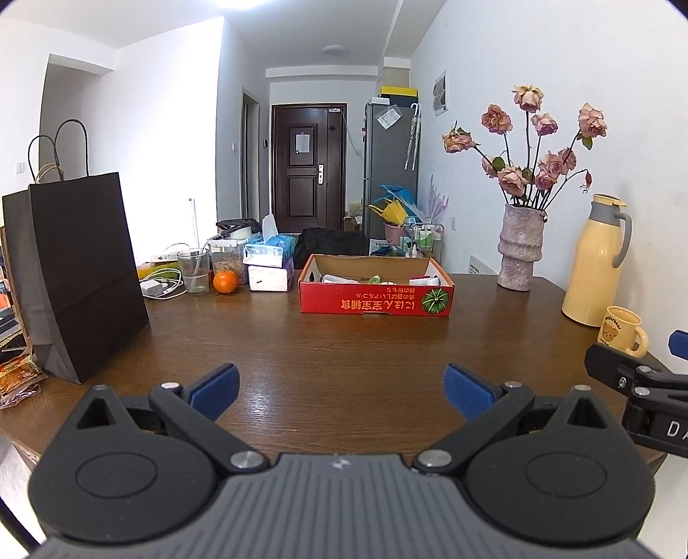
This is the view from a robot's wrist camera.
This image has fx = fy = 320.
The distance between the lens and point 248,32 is 2.6 m.
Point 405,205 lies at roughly 2.7 m from the camera.
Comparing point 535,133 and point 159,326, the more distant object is point 535,133.
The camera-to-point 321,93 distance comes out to 4.3 m.
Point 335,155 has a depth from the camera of 4.7 m.
